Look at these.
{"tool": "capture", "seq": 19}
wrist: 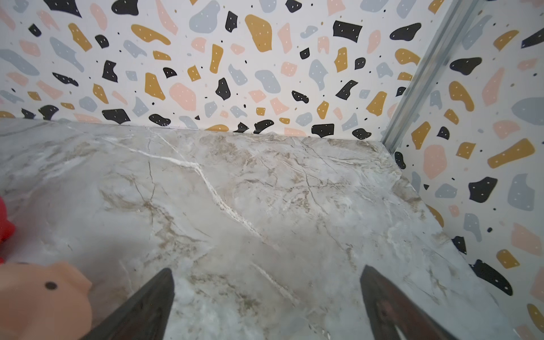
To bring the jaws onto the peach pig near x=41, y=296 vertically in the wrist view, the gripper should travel 2 inches down.
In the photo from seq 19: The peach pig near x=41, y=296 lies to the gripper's left.
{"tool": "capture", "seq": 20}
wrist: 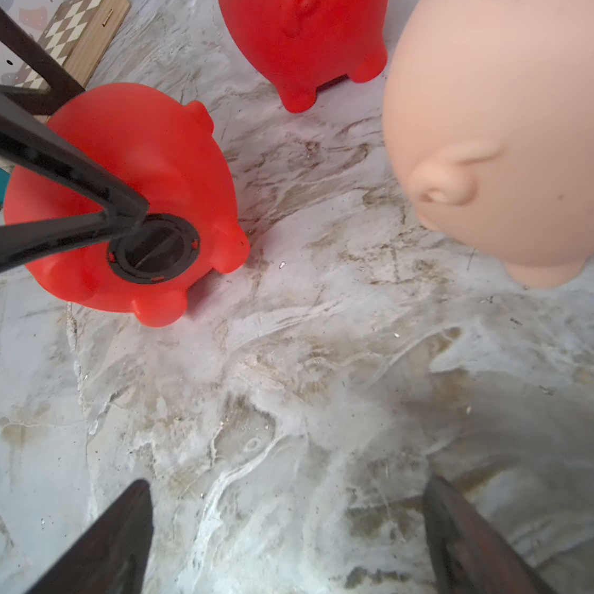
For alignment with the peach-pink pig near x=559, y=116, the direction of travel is right.
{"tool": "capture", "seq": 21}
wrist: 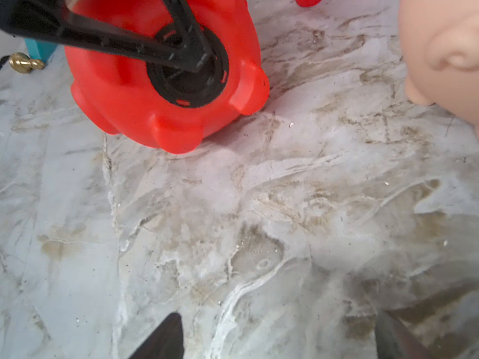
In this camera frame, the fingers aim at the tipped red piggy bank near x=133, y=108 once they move up.
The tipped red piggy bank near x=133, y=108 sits 6 inches from the camera.
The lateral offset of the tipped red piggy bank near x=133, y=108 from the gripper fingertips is 3 inches to the left.
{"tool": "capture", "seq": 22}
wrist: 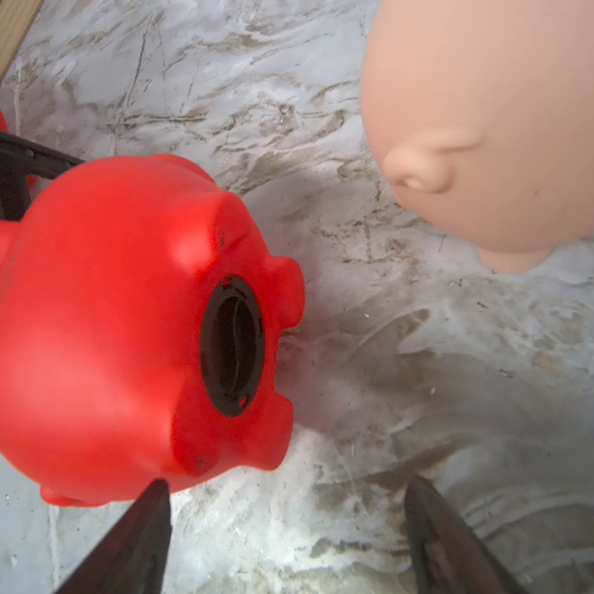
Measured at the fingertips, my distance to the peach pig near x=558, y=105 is 4 inches.
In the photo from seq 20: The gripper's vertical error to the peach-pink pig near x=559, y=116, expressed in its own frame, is 3 inches up.
